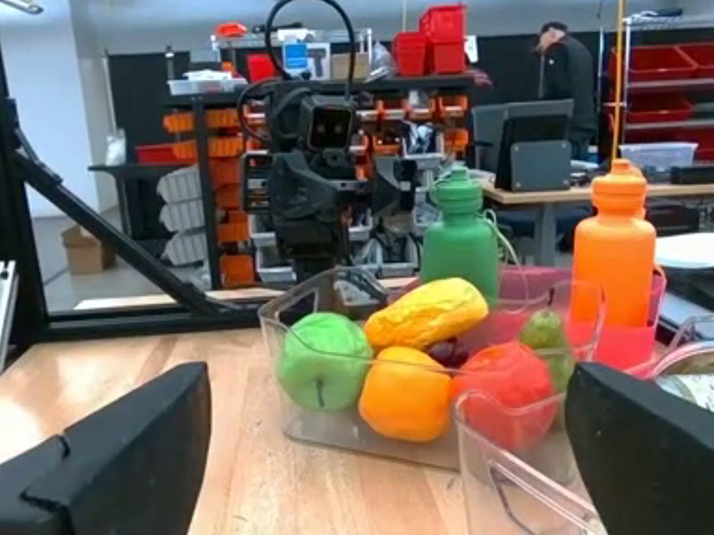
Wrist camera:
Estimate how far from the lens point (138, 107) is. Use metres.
Its depth is about 4.145 metres.

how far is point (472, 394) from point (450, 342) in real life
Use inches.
It comes to 4.7 inches.

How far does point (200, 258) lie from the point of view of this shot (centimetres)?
Approximately 279.9 centimetres.

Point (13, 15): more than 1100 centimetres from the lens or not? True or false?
False

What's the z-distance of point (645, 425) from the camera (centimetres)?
That's 8.3 centimetres.

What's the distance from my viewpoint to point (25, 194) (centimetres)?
Looks like 70.0 centimetres.

